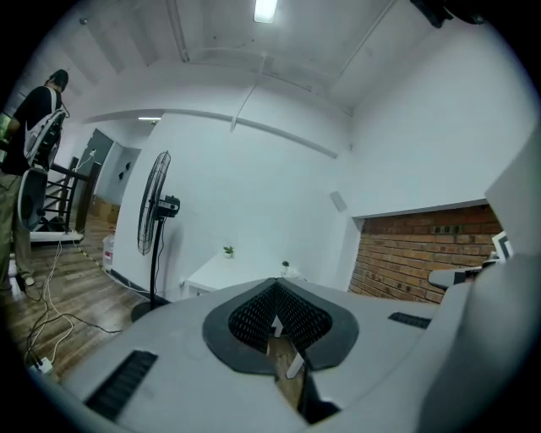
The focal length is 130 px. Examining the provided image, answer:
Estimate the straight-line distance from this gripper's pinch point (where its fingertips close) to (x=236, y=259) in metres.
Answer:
1.023

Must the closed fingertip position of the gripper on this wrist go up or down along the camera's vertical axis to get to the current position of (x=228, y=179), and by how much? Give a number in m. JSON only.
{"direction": "up", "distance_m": 0.397}

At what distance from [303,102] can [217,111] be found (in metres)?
1.036

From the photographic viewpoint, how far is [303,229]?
120.1cm

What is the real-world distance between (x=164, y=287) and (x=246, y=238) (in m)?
0.949

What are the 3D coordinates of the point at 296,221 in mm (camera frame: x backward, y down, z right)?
(-1194, 36, 224)

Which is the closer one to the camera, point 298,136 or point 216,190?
point 216,190

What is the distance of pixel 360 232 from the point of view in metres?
1.133

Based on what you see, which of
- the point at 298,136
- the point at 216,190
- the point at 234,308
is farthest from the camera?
the point at 298,136

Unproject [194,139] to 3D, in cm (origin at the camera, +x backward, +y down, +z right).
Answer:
(-105.8, -78.5, -78.6)

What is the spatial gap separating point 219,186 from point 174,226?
54.8 cm

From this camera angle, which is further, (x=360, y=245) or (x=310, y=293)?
(x=360, y=245)

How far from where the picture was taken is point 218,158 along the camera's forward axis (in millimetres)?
1096

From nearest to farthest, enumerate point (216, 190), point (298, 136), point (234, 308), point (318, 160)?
point (234, 308)
point (216, 190)
point (298, 136)
point (318, 160)

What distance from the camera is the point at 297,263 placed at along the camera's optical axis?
1.165 metres

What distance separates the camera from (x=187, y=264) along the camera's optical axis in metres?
0.978

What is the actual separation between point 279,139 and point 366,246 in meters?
1.378

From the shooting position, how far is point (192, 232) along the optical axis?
1011mm

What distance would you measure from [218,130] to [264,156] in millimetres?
565

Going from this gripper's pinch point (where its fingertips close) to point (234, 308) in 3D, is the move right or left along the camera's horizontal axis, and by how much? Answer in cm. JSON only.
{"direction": "left", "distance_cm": 3.0}

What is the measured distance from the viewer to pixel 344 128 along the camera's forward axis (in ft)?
4.387

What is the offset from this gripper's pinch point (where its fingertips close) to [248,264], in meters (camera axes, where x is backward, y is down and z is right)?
(-0.878, 0.327, -0.206)

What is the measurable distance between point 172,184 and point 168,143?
49.1cm

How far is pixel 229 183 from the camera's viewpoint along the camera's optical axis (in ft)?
3.615

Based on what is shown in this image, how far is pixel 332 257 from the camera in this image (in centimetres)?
117.2

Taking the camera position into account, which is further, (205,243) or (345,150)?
(345,150)

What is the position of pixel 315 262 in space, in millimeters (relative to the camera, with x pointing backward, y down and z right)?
(-1200, 452, 430)
